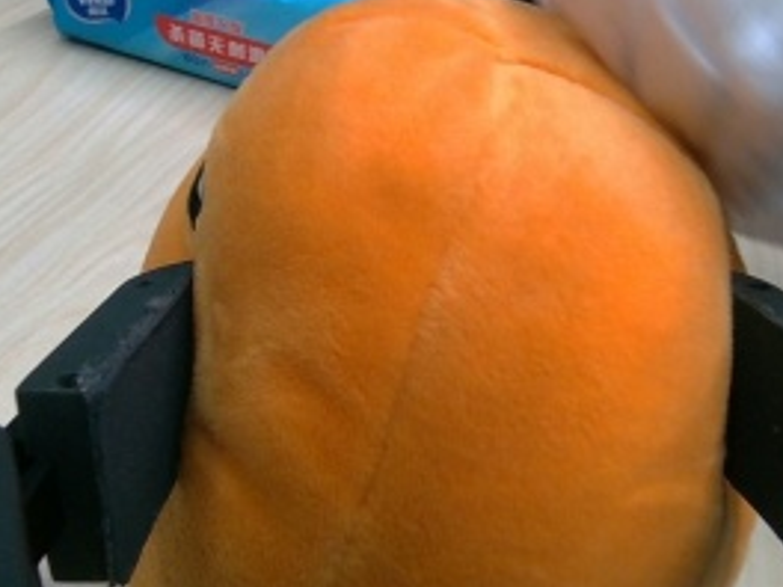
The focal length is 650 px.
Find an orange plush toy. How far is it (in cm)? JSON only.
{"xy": [446, 220], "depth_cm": 6.6}
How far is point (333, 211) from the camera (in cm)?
6.9
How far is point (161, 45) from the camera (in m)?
0.299
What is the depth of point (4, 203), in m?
0.232
